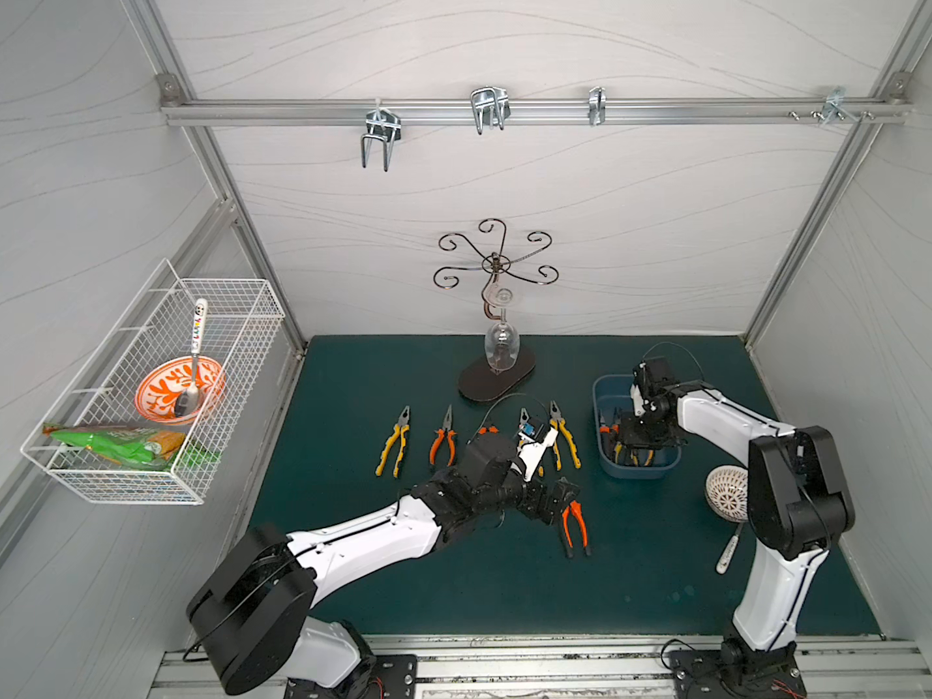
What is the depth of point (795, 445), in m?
0.57
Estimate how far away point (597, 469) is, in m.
1.00
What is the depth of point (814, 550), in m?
0.56
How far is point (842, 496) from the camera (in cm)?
53.4
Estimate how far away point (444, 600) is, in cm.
83.2
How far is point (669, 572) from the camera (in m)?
0.86
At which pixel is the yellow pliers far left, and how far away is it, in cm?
(401, 430), 104.3 cm
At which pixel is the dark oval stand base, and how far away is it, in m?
(480, 384), 1.120 m
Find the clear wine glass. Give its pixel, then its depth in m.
(501, 345), 0.977 m
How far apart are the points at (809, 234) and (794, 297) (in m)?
0.16
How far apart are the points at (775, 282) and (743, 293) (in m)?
0.07
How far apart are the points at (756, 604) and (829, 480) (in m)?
0.21
